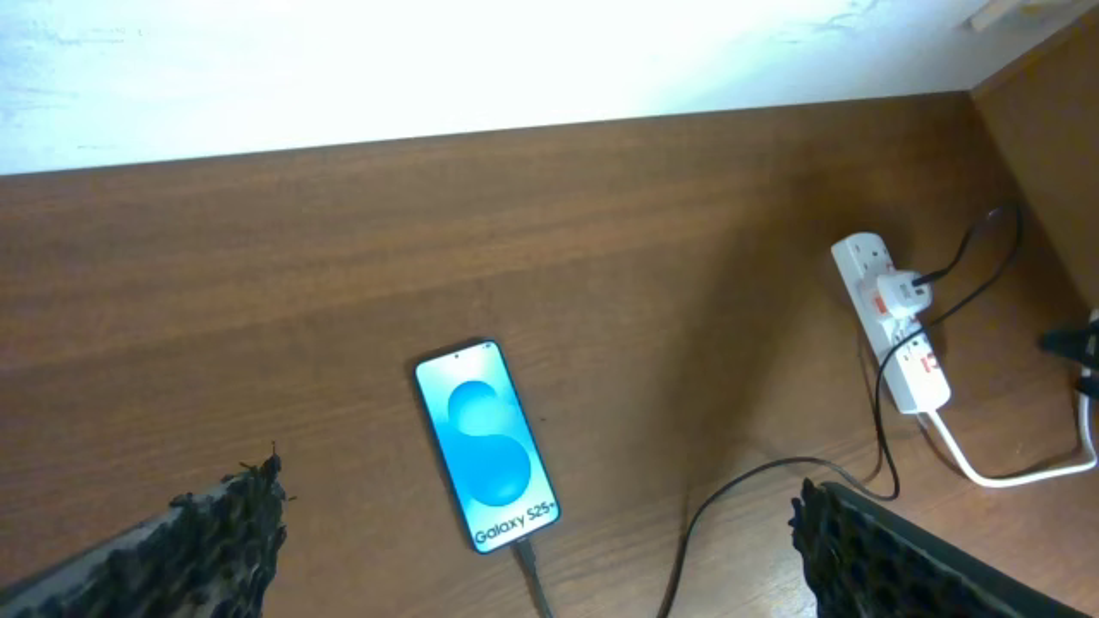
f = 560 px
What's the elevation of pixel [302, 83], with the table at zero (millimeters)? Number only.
81
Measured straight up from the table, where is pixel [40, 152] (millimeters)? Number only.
23
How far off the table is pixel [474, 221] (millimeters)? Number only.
0
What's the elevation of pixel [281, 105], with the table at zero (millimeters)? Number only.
58
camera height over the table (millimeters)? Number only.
463
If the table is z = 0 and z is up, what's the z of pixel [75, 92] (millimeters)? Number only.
83
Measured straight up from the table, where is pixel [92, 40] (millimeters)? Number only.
128
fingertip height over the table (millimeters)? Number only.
367
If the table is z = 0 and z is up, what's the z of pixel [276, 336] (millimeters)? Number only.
0
